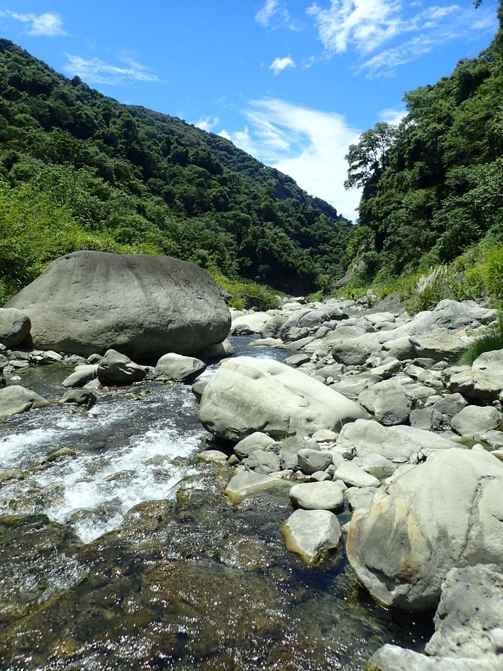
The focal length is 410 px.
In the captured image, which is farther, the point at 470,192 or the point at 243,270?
the point at 243,270

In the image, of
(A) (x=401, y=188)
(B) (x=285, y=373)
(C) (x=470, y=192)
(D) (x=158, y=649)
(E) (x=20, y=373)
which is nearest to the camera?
(D) (x=158, y=649)

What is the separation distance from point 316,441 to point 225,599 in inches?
104

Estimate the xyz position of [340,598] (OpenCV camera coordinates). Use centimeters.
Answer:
(62, 184, 285)

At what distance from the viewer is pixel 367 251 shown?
40.0m

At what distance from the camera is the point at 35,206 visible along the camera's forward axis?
1777cm

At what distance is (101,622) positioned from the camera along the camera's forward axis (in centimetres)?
267

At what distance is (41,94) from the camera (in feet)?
184

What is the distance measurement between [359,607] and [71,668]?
1.83 m

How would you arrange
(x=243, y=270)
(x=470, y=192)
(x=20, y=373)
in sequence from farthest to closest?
(x=243, y=270)
(x=470, y=192)
(x=20, y=373)

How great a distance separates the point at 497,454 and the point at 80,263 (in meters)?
9.94

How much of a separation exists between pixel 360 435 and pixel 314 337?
382 inches

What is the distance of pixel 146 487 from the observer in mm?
4430

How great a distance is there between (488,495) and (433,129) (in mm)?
32819

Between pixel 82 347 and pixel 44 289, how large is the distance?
6.15ft

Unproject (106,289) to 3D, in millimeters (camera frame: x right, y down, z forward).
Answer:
(-3685, -1173, 10336)

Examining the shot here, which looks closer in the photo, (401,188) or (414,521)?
(414,521)

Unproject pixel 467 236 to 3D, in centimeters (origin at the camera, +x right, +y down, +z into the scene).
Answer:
(1021, -469, 1925)

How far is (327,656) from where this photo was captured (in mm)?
2418

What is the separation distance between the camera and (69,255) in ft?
35.5

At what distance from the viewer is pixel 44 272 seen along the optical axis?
35.5 feet

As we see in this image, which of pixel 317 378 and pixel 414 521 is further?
pixel 317 378

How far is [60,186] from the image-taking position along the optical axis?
2655cm
